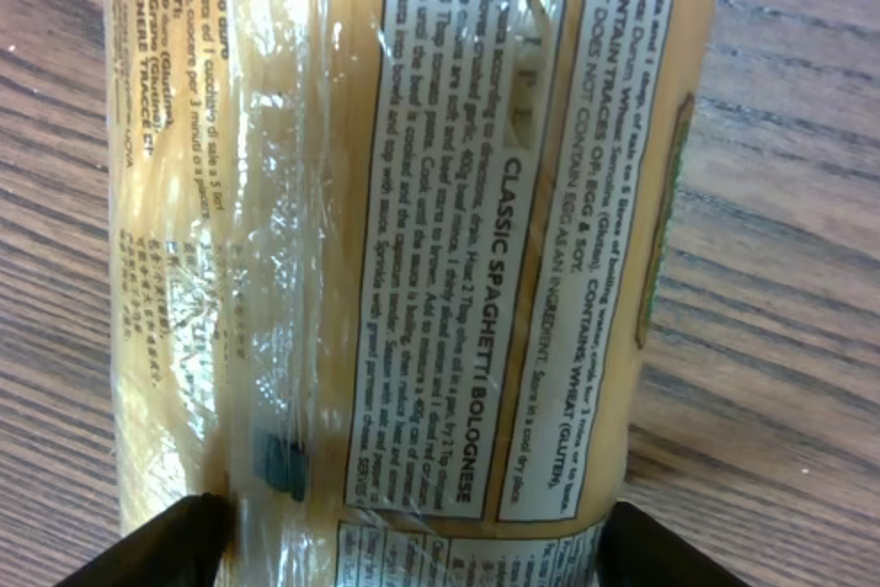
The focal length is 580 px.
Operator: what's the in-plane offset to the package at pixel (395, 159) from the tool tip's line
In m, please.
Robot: left by 0.002m; up by 0.060m
